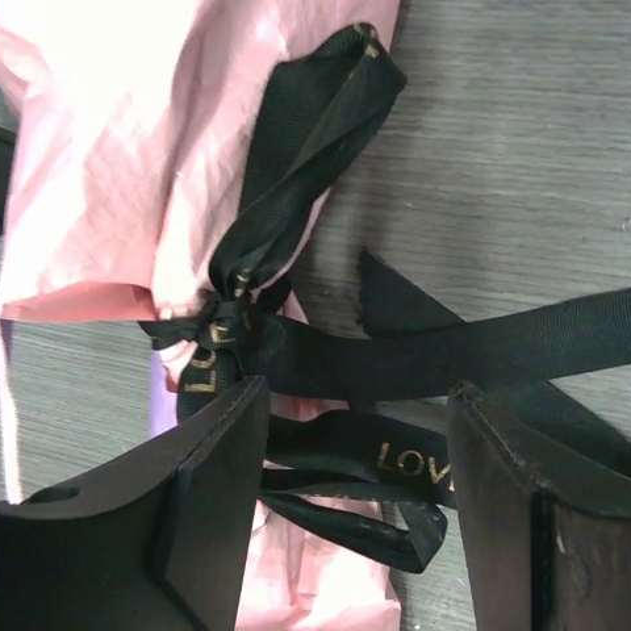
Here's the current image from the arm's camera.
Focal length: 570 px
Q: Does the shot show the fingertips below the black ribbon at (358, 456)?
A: no
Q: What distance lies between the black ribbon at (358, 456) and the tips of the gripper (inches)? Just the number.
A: 2.1
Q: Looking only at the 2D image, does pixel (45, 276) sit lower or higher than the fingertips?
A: higher
